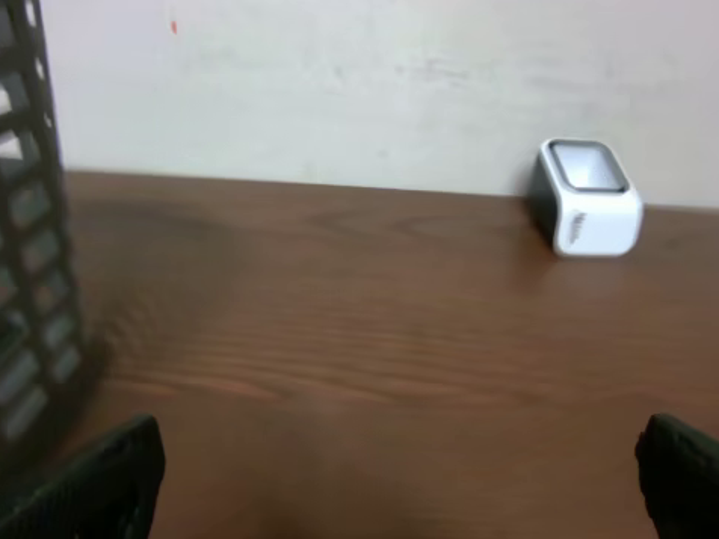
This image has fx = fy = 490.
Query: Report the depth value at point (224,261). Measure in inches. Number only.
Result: 18.1
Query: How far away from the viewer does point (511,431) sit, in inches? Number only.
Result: 12.0
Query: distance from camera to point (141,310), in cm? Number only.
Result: 39.7
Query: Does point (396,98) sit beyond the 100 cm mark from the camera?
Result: no
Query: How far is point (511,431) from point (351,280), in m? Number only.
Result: 0.196
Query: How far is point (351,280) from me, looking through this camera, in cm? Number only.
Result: 44.2
